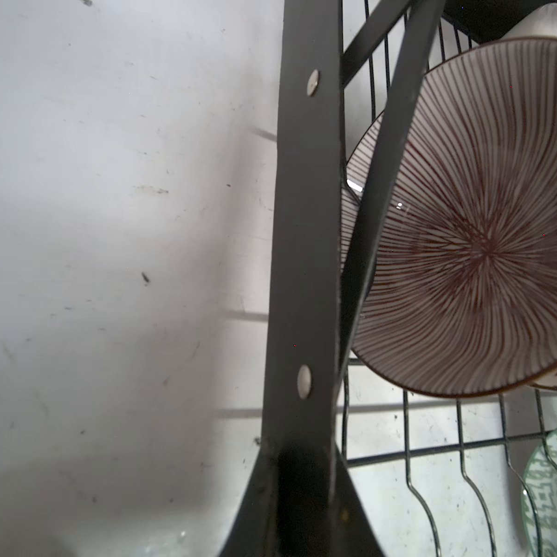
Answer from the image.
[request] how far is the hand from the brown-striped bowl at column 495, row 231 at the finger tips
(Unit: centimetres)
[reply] 11.2 centimetres
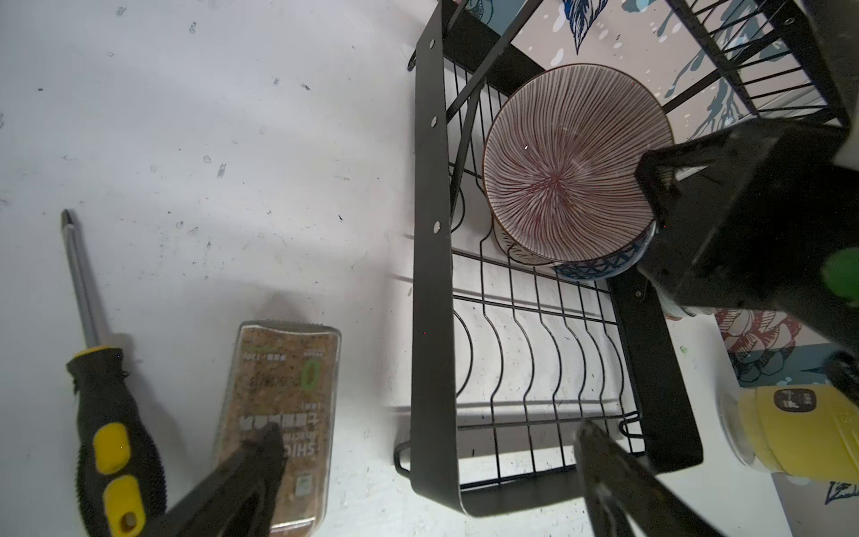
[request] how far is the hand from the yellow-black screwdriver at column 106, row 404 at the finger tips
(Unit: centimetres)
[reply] 15.0 centimetres
